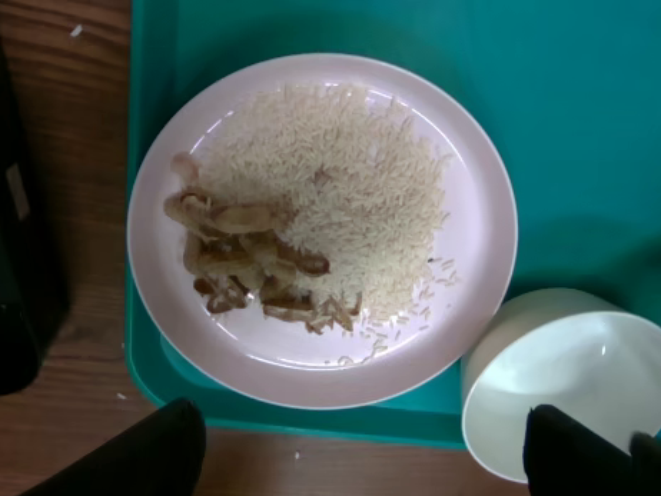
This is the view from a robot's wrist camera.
If this photo were rotated a quarter turn clockwise, which part would the bowl at pixel (573, 355) end up in, bottom or top?

bottom

Does hugging the right side of the frame give more or less clearance from the teal tray at pixel (643, 102) than hugging the left side?

less

If the photo were flipped vertically, which side would the teal tray at pixel (643, 102) be on, left or right?

right

